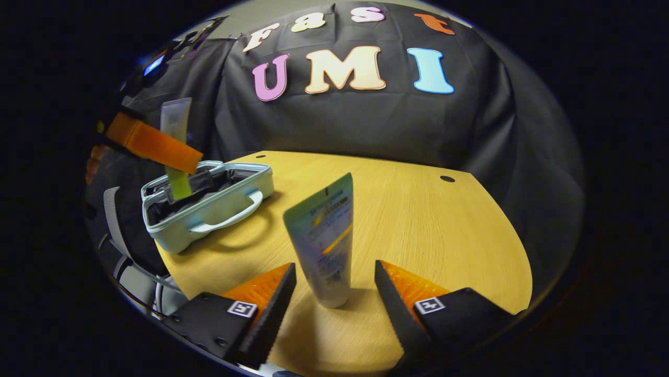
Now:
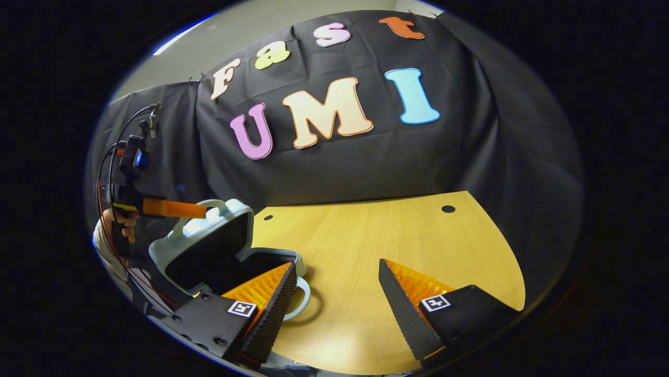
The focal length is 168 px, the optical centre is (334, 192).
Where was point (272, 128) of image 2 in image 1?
[289, 75]
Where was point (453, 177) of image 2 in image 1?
[459, 155]
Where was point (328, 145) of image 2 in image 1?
[338, 95]
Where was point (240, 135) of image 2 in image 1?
[259, 79]
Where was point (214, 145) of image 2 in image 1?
[232, 88]
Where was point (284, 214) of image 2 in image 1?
[276, 155]
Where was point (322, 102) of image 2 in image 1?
[342, 60]
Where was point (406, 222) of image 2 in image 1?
[398, 176]
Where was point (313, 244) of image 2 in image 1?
[291, 176]
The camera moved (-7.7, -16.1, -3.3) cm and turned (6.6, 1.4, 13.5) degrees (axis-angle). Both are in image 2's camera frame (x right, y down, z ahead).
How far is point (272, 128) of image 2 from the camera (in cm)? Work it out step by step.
Match in image 1: (289, 75)
Lens distortion: too large to triangulate
Estimated depth ≈ 73.0 cm
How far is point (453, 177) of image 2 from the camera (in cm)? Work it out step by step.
Match in image 1: (459, 155)
Lens distortion: too large to triangulate
Estimated depth ≈ 62.8 cm
